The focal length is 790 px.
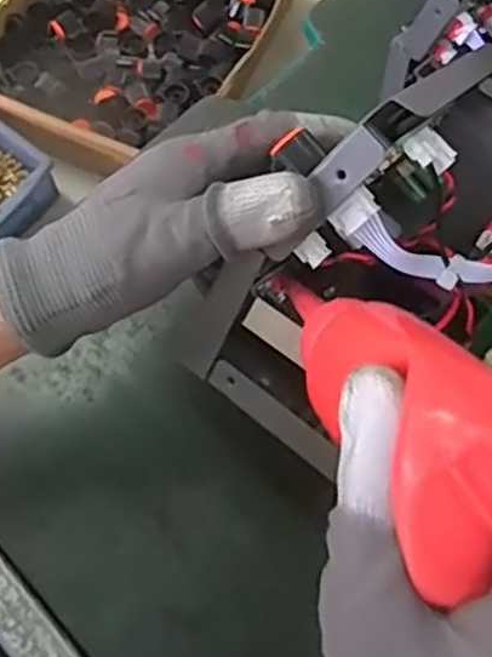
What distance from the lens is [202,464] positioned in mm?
431

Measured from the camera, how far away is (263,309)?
330 millimetres

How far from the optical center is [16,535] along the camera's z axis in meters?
0.421

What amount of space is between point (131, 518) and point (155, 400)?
0.187ft

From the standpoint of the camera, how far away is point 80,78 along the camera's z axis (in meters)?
0.569

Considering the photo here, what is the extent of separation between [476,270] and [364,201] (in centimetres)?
5.2

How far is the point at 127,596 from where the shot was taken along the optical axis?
414 mm

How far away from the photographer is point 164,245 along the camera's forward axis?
0.928 feet

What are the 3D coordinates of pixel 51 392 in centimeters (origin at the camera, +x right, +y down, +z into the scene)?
(-10.2, 3.0, 43.9)

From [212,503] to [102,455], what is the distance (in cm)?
6.2

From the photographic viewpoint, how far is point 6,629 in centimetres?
41.2

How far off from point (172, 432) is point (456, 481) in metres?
0.269

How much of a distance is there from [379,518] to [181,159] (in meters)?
0.168

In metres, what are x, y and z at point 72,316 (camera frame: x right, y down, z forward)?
(-0.065, -0.006, 0.305)

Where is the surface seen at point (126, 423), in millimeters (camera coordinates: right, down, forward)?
(-62, 46, 438)

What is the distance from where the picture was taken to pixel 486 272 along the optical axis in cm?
29.4

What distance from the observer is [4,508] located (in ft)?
1.387

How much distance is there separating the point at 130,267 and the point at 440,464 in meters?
0.145
